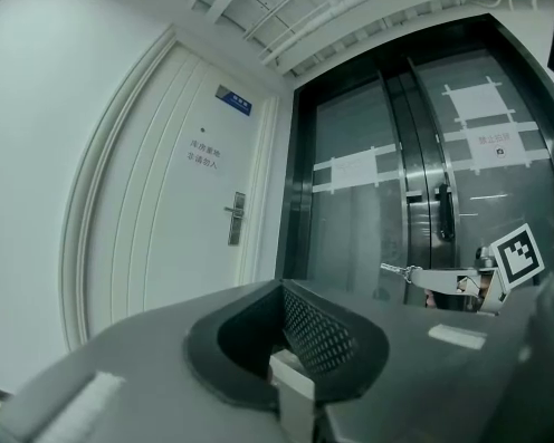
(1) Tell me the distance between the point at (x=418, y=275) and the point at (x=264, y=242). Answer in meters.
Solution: 1.003
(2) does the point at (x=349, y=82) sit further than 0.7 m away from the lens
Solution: yep
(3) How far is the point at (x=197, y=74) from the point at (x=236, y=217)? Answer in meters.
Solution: 1.006
